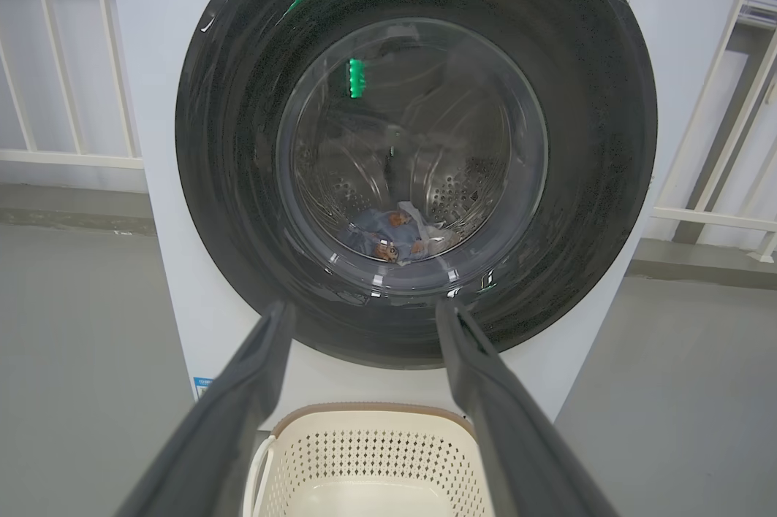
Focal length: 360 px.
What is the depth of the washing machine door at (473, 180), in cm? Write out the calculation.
Actual span: about 46.7 cm
Endpoints: (180, 180), (647, 180)
Apparent span = 647 - 180 = 467 px
Distance from the camera = focal length * actual span / apparent span = 360 * 46.7 / 467 = 36.0 cm
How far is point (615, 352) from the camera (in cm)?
86.9
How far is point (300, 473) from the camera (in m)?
0.503
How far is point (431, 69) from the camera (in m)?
0.369
